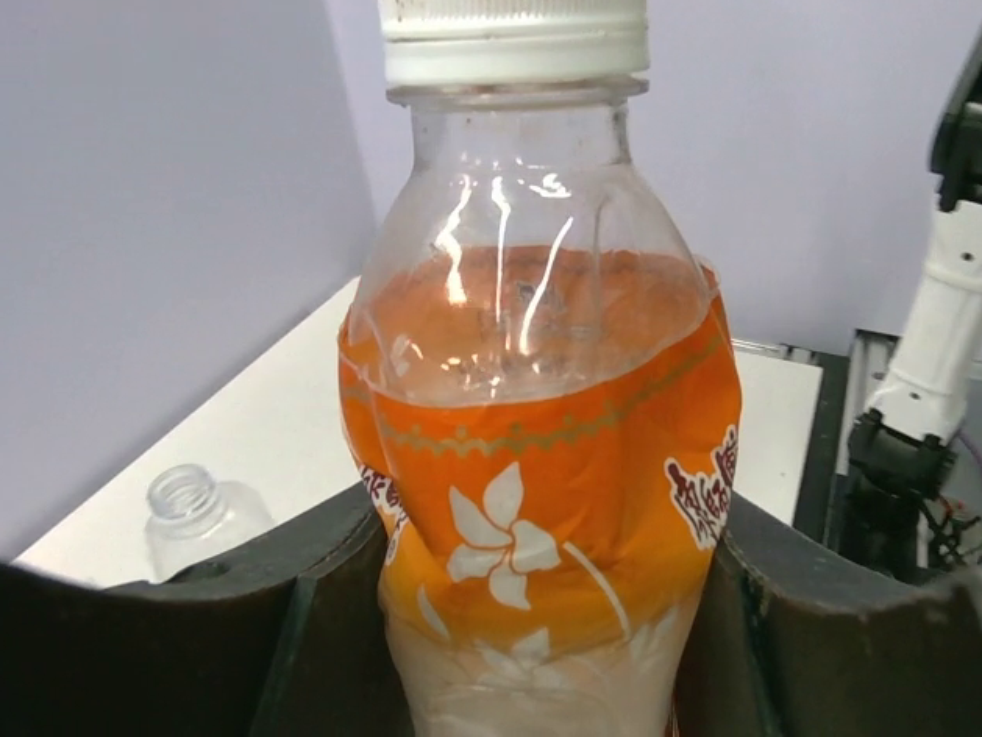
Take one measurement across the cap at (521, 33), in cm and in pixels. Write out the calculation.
Physical size ≈ 2.6 cm
Endpoints: (384, 37), (646, 31)
Size in pixels = √((646 - 384)² + (37 - 31)²) = 262 px
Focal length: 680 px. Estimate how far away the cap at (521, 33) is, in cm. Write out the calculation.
Distance from the camera = focal length × physical size / size in pixels = 680 × 2.6 / 262 = 6.7 cm
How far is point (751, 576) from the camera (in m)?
0.075
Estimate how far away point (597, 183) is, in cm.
7.0
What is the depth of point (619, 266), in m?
0.071
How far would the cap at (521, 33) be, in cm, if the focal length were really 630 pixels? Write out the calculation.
Distance from the camera = focal length × physical size / size in pixels = 630 × 2.6 / 262 = 6.3 cm
